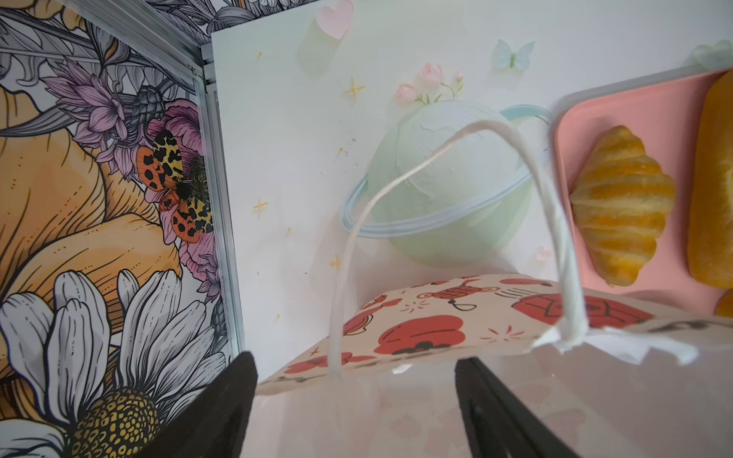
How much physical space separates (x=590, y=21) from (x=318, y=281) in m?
0.436

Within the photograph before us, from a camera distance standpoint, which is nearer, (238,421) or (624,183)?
(238,421)

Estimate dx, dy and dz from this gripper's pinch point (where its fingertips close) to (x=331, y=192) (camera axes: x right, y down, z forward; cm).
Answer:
(-3.7, -8.8, 25.4)

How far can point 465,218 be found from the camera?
0.319 metres

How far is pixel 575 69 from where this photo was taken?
0.295 metres

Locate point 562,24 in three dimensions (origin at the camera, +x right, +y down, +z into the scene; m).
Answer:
(0.236, -0.213, 0.297)

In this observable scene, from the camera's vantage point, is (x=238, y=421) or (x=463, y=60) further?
(x=463, y=60)

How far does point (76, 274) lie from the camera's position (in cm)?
24.2

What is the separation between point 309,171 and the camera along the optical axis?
0.355 meters

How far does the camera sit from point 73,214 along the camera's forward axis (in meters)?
0.245

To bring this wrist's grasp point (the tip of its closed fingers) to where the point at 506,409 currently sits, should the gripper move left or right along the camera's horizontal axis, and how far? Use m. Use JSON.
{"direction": "right", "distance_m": 0.039}

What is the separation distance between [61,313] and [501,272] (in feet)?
1.463

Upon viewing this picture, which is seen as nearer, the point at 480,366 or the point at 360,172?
the point at 480,366

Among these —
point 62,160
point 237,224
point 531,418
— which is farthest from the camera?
point 237,224

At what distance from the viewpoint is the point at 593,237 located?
276mm

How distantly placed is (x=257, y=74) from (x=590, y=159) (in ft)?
1.404

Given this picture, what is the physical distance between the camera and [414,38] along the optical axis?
1.075ft

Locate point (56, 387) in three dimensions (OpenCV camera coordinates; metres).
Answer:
(-0.256, 0.132, 0.218)

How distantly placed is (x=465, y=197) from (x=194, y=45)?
1.493 ft

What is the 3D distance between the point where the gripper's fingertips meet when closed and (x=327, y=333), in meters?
0.277

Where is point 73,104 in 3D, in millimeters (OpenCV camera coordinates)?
(-287, -111, 258)

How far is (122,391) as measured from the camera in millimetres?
265

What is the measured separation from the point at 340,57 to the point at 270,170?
0.565 ft

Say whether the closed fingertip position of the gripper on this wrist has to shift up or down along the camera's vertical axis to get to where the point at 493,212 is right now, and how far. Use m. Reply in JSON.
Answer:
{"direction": "up", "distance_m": 0.061}

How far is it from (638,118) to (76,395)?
615mm

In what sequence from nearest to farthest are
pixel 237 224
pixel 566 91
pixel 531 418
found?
1. pixel 531 418
2. pixel 566 91
3. pixel 237 224

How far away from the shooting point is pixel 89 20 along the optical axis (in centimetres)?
28.4
